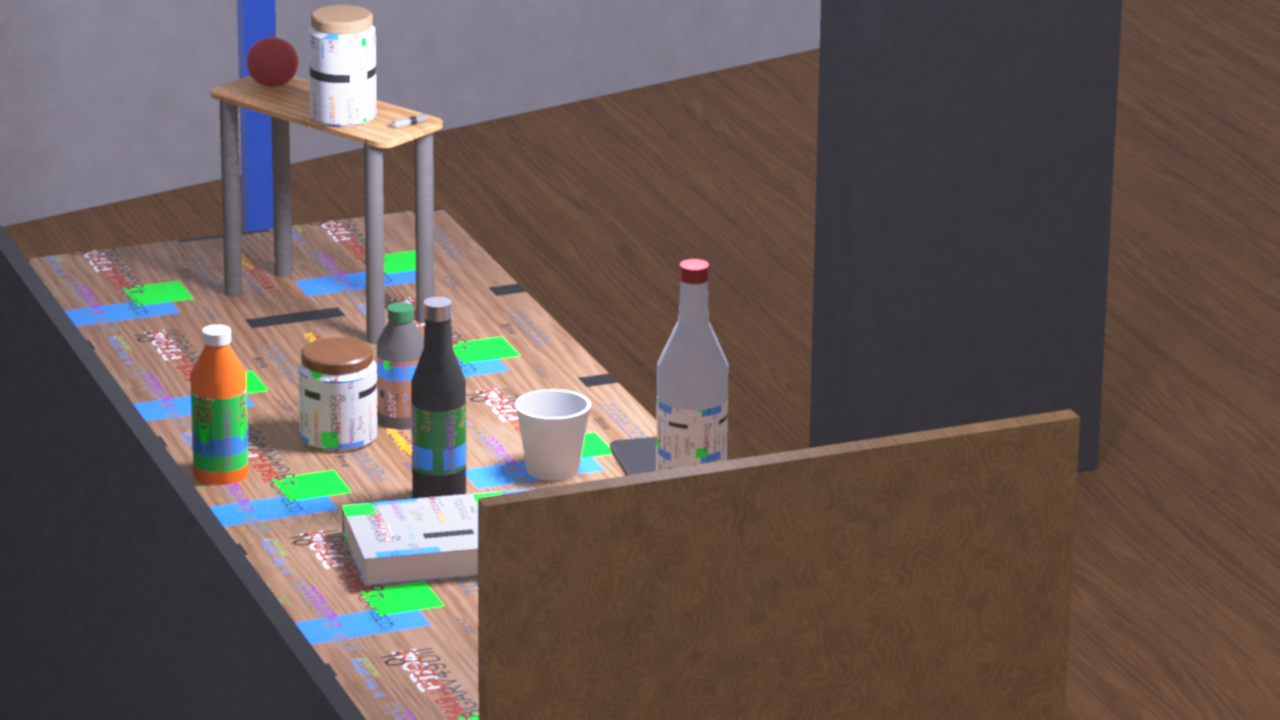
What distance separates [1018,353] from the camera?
23.135 ft

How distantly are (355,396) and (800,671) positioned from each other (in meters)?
1.05

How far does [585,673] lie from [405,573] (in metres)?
0.73

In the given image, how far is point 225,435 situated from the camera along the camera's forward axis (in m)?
4.87

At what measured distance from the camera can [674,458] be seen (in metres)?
4.74

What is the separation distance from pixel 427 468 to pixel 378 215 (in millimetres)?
499

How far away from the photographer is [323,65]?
5190 mm

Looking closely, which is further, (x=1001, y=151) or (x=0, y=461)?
(x=1001, y=151)

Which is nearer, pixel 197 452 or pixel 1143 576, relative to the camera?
pixel 197 452

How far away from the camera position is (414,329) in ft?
16.45

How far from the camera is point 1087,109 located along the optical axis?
693.6cm

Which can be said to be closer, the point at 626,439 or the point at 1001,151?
the point at 626,439

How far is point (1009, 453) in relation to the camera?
4.04 metres

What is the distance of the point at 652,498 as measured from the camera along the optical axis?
3919 millimetres

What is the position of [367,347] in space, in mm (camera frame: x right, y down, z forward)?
(-306, -14, 4981)

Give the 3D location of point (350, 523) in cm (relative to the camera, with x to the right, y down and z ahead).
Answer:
(-30.8, 17.4, 472.1)

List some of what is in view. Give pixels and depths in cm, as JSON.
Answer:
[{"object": "book", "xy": [414, 538], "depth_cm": 468.7}, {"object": "bottle", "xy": [397, 366], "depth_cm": 501.1}]

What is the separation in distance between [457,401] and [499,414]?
28.9 centimetres
